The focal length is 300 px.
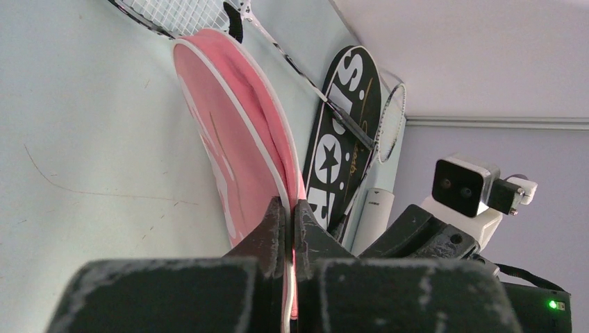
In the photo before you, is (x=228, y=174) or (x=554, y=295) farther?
(x=554, y=295)

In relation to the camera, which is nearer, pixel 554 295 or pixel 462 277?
pixel 462 277

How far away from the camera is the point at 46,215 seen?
0.763ft

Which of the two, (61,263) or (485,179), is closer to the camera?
(485,179)

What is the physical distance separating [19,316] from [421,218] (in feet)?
1.034

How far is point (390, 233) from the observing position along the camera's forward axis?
225 mm

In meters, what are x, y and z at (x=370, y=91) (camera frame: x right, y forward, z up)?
(0.167, 0.673, 0.170)

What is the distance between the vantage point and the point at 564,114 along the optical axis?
0.768 metres

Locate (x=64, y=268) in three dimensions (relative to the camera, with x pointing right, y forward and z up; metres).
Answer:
(-0.193, 0.246, -0.085)

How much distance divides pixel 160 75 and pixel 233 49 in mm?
187

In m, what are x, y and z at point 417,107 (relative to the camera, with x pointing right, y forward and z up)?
(0.385, 0.946, 0.189)

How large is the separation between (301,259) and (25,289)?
0.268 metres

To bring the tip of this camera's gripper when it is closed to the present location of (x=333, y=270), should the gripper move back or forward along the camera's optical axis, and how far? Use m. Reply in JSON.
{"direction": "back", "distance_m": 0.116}

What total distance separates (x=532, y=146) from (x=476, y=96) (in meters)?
0.229

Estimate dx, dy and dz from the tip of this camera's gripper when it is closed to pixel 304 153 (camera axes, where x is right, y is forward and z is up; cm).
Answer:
(1.6, 36.6, 4.1)

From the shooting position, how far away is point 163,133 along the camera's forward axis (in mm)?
303

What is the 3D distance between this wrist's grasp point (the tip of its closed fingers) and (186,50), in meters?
0.095

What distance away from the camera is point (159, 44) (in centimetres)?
29.0

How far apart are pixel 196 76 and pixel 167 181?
0.619ft

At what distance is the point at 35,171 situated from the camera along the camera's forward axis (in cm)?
22.4

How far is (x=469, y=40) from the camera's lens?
581mm

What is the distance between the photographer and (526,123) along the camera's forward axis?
2.756ft

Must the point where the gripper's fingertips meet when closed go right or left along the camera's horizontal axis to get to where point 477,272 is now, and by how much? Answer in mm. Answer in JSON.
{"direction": "right", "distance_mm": 23}

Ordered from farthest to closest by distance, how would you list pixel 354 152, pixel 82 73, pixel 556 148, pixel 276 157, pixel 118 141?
pixel 556 148, pixel 354 152, pixel 118 141, pixel 82 73, pixel 276 157

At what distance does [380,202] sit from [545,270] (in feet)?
1.502

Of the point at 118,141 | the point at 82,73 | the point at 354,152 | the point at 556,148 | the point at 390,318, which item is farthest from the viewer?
the point at 556,148

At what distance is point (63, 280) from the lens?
0.246m
